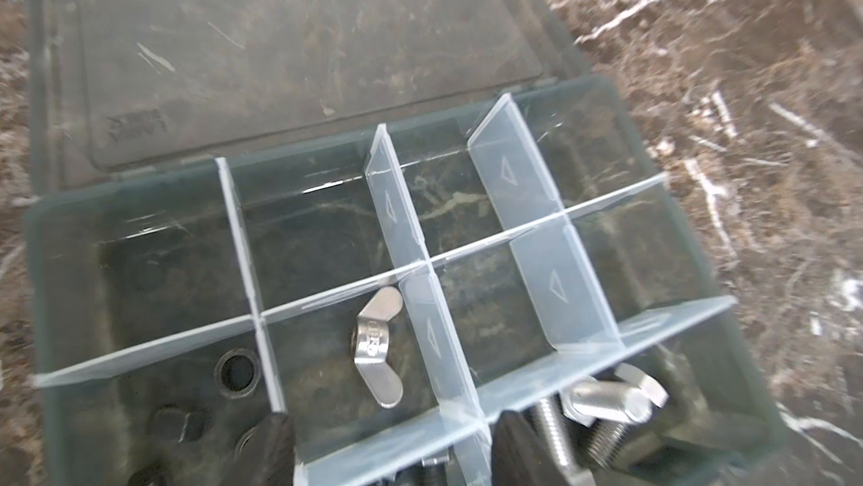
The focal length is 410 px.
L/R offset from the gripper to the marble at (826, 193) - Right: 34.2 cm
forward distance from the fingertips along the approach axis to the marble at (826, 193) - 22.3 cm
